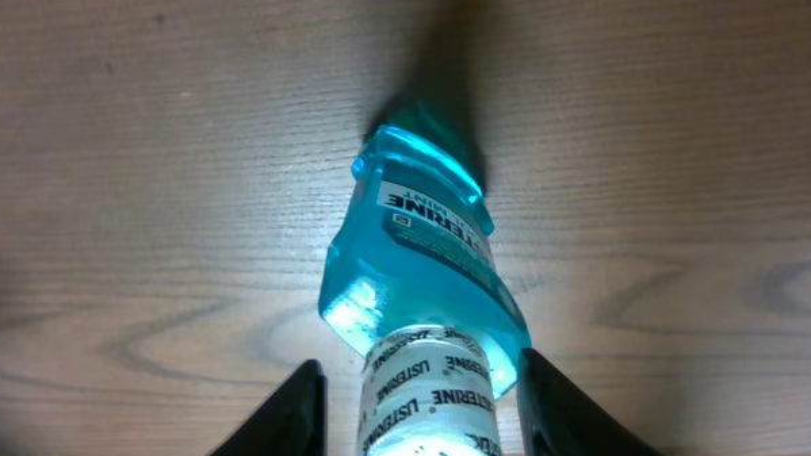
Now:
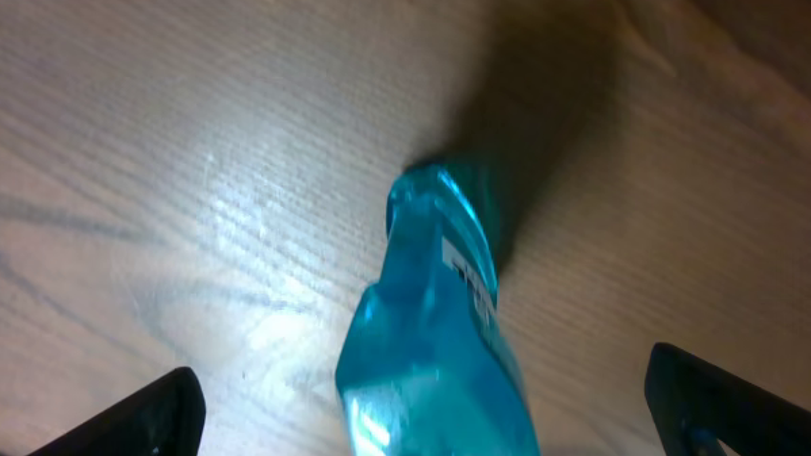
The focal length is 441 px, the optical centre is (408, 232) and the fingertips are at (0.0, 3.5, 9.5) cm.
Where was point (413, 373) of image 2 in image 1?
[357, 278]
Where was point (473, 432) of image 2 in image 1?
[413, 301]
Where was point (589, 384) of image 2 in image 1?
[617, 225]
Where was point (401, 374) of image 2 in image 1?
[350, 281]
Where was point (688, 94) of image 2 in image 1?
out of view
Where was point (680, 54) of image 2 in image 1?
out of view
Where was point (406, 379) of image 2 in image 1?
[354, 283]
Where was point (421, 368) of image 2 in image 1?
[359, 273]
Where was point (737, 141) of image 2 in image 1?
out of view
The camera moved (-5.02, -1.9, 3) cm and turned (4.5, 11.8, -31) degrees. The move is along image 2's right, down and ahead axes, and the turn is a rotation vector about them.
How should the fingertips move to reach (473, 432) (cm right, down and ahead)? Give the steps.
In image 1: (413, 301)
Lens distortion: small
With the camera's turn undone = (413, 301) rotated by (-4.5, -11.8, 31) degrees = (277, 305)
Disparity in x = 277 - 473 = -196 px
Pixels from centre = 277 - 408 = -131 px
Depth = (focal length * move right - pixels from centre * move ahead) / disparity = (441 * (-5.02) - (-131) * 3) / (-196) = (-2213.82 - (-393)) / (-196) = -1820.82 / (-196) = 9.3 cm
Right of the camera = (x - centre x) * depth / focal length = (473 - 408) * 9.3 / 441 = 1.4 cm
Down from the camera = (y - centre y) * depth / focal length = (432 - 232) * 9.3 / 441 = 4.2 cm
Offset = (right, down, depth) - fingertips = (1.4, 4.2, 9.3) - (0.0, 3.5, 9.5) = (1.4, 0.7, -0.2) cm
If I closed now, would that point be between the fingertips? yes
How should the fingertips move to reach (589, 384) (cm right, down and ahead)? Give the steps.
In image 1: (617, 225)
Lens distortion: small
With the camera's turn undone = (617, 225) rotated by (-4.5, -11.8, 31) degrees = (487, 337)
Disparity in x = 487 - 589 = -102 px
Pixels from centre = 487 - 408 = 79 px
Depth = (focal length * move right - pixels from centre * move ahead) / disparity = (441 * (-5.02) - 79 * 3) / (-102) = (-2213.82 - 237) / (-102) = -2450.82 / (-102) = 24.0 cm
Right of the camera = (x - centre x) * depth / focal length = (589 - 408) * 24.0 / 441 = 9.9 cm
Down from the camera = (y - centre y) * depth / focal length = (384 - 232) * 24.0 / 441 = 8.3 cm
Offset = (right, down, depth) - fingertips = (9.9, 8.3, 24.0) - (0.0, 3.5, 9.5) = (9.9, 4.8, 14.5) cm
If I closed now, would that point be between the fingertips? no
